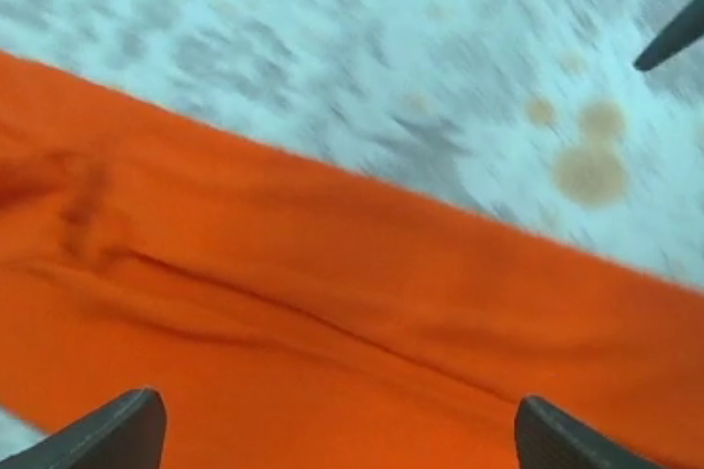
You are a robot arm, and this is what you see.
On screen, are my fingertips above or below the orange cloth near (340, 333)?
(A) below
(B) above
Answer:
A
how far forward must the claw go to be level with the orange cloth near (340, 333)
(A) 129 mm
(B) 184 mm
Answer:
B
